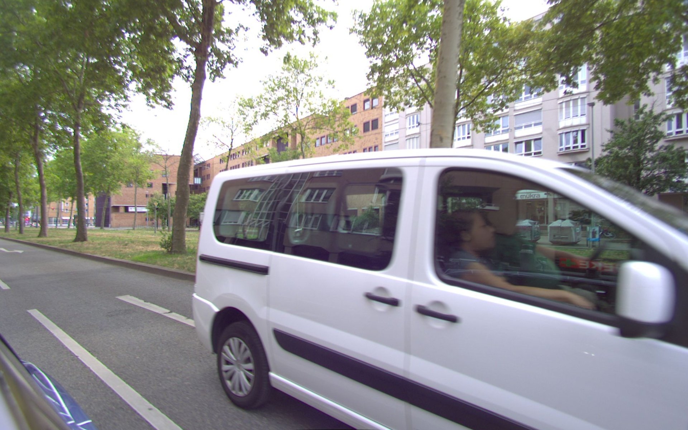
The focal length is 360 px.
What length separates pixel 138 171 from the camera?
158 feet

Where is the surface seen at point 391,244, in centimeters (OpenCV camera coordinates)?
(55, 31, 371)

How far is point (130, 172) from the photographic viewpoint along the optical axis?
49831mm

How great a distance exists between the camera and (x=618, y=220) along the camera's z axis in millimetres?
1352

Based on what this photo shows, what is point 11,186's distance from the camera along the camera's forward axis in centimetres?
3480

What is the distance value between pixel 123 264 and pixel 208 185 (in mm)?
10386

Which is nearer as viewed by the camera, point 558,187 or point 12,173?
point 558,187

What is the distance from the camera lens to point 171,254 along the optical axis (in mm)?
12630

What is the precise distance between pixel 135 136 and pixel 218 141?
22793 millimetres

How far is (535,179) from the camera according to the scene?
151 centimetres

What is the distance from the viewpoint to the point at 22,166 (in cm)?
3458

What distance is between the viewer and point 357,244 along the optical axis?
13.3 feet

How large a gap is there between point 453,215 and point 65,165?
79.0m

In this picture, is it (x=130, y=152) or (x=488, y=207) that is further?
(x=130, y=152)

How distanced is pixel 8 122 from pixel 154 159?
53.3ft

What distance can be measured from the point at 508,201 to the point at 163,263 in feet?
33.9

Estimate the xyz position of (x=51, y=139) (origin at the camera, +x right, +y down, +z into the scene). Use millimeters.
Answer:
(-24373, -6118, 30354)

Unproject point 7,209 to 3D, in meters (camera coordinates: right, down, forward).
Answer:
(-38.06, -0.43, 41.09)

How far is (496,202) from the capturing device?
10.4 feet

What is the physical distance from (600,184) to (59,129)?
132ft

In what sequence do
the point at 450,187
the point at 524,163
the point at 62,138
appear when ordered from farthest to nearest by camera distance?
1. the point at 62,138
2. the point at 450,187
3. the point at 524,163

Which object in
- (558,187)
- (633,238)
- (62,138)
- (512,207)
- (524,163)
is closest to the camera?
(633,238)

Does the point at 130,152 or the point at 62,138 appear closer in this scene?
the point at 62,138
